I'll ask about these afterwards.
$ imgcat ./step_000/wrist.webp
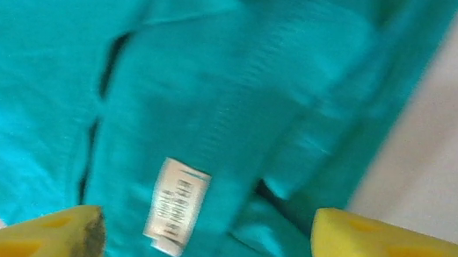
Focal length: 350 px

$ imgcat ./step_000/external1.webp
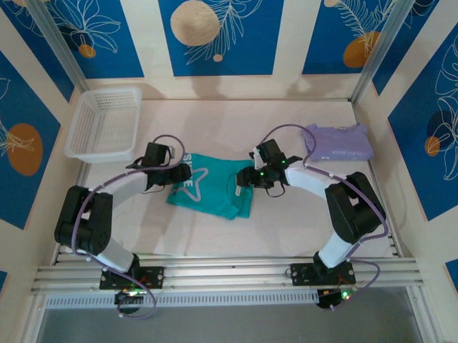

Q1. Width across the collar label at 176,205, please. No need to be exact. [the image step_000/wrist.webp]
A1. Approx. 2 centimetres

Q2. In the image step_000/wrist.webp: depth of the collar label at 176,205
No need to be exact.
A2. Approx. 13 centimetres

